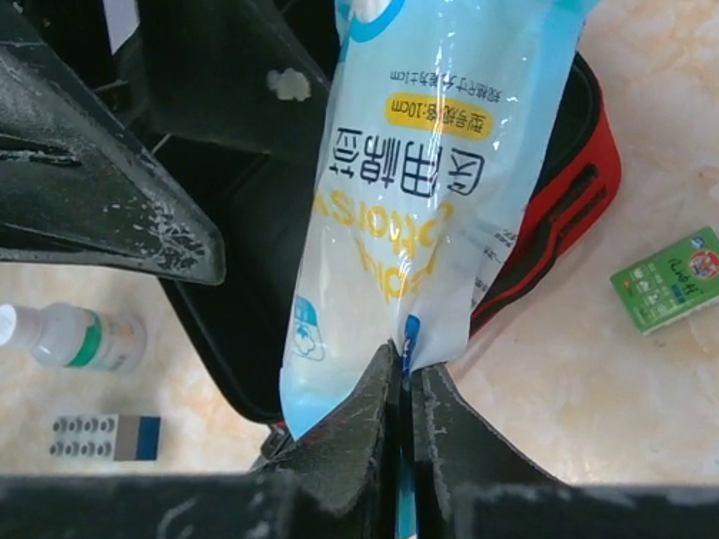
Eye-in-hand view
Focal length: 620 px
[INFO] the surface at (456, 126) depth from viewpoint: 11.2 cm
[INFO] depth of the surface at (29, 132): 12.7 cm
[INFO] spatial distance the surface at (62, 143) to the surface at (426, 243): 7.3 cm
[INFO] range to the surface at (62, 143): 12.5 cm
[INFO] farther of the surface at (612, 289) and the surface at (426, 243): The surface at (612, 289)
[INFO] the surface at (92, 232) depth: 13.4 cm
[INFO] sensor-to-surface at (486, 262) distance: 12.7 cm
